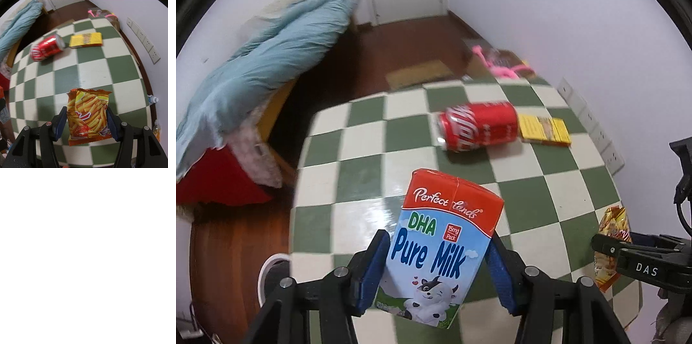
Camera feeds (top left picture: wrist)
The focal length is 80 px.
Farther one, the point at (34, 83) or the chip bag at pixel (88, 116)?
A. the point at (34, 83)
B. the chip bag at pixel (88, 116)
A
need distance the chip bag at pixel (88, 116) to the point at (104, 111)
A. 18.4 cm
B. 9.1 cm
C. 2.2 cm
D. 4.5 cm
C
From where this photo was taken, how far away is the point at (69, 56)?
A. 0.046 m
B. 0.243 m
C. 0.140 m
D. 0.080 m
B
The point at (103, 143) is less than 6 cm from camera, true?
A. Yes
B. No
B
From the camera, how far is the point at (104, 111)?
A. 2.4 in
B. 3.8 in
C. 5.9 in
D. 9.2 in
B
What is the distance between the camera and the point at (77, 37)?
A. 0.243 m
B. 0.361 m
A
